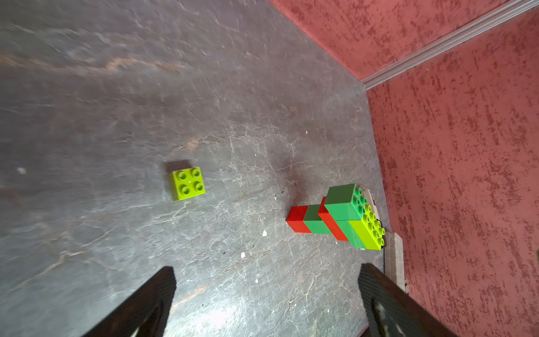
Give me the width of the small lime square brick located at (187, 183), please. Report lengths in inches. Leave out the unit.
1.3
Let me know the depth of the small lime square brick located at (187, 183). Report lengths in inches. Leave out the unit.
8.6
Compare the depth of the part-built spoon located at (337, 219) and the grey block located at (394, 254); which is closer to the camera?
part-built spoon
